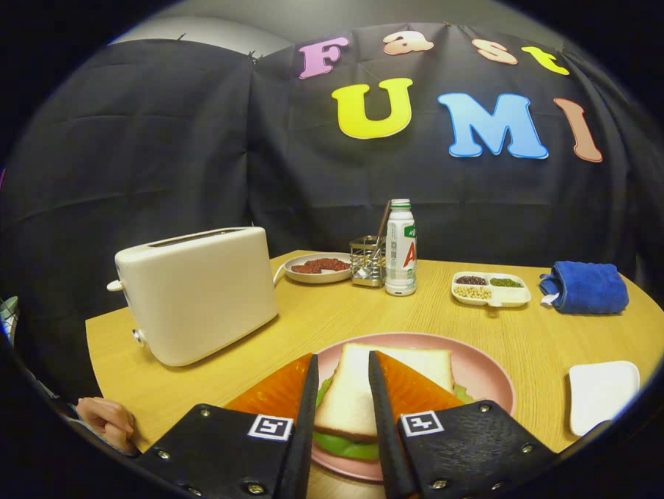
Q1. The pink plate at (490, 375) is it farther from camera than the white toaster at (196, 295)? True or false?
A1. False.

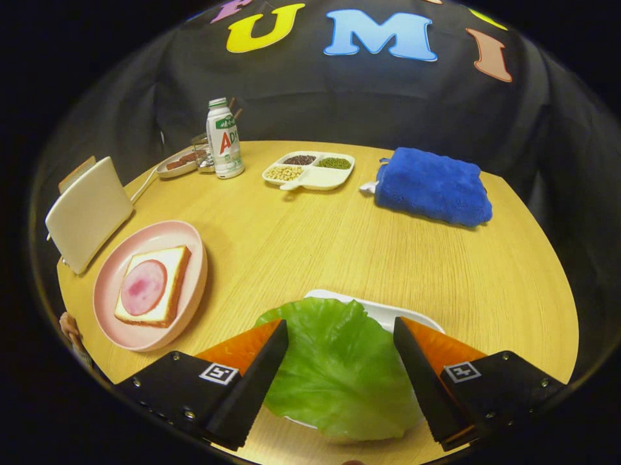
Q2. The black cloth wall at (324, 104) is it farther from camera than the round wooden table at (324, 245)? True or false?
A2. True.

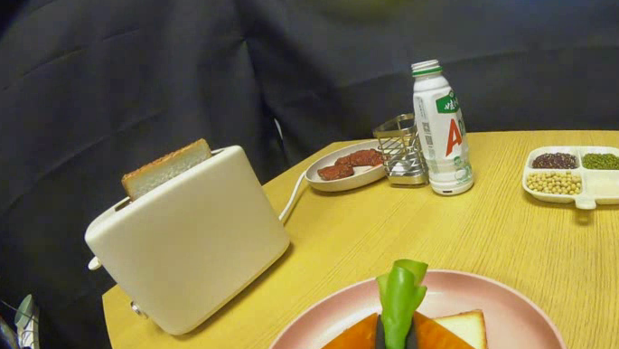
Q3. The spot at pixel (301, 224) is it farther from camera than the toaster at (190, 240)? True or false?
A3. True.

